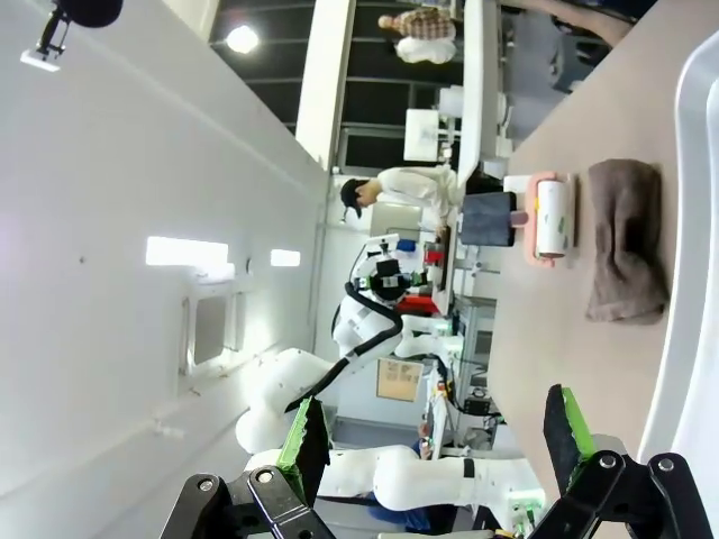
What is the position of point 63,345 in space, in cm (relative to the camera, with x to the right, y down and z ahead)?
(-140.7, 30.9, 163.1)

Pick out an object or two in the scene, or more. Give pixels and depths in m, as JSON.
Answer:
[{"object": "cloth", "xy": [627, 241], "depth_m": 0.336}]

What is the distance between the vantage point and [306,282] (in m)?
5.56

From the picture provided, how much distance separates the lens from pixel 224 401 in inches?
134.39

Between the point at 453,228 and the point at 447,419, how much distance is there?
110.1 centimetres

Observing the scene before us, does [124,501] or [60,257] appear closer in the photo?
[60,257]

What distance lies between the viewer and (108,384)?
1.97 metres

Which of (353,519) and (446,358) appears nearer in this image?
(446,358)

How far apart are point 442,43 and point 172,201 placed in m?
3.93

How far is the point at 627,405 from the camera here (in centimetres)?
32.2

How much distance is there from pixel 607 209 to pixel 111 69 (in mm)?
2284

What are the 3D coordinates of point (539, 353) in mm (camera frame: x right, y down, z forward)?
(303, 116, 614)

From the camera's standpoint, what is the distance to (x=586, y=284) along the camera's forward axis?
462 mm

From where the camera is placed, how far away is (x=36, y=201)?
139.4 cm

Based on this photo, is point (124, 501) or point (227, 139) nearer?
point (124, 501)

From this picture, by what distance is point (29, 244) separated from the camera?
138.7cm

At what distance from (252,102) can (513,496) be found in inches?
142.25

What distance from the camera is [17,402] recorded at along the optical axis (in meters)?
1.30
